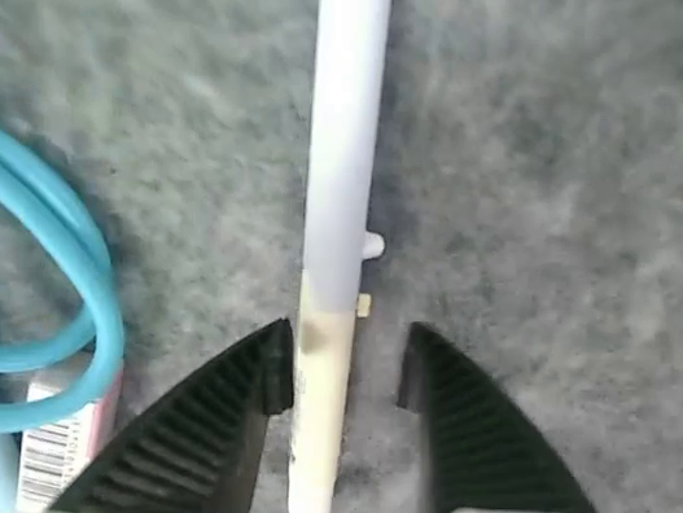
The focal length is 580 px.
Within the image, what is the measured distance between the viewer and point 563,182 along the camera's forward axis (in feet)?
0.39

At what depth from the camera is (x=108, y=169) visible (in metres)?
0.12

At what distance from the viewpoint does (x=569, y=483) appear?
86 millimetres

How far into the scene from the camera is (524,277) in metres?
0.13

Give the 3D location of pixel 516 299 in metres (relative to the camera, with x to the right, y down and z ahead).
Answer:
(0.038, 0.010, 0.128)

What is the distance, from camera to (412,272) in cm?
12.7

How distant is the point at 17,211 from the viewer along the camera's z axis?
0.11m

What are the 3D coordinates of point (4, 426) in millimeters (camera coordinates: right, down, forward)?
(-70, 35, 122)

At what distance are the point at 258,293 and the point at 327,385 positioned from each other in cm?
2.5

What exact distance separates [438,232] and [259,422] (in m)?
0.05

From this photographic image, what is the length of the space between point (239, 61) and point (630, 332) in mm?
102

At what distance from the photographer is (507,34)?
10.7 cm

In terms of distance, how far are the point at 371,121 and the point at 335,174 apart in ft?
0.04

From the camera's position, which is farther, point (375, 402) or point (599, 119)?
point (375, 402)

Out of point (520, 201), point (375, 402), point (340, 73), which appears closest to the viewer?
point (340, 73)

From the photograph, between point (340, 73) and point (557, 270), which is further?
point (557, 270)

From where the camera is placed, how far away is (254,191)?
12.0 centimetres

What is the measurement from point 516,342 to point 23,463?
11.5 cm

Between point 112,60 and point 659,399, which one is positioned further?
point 659,399

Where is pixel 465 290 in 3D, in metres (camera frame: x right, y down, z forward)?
(0.027, 0.008, 0.128)

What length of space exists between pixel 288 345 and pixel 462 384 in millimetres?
36

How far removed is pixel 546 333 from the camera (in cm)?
13.1

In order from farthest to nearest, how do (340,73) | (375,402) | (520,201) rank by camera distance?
(375,402)
(520,201)
(340,73)
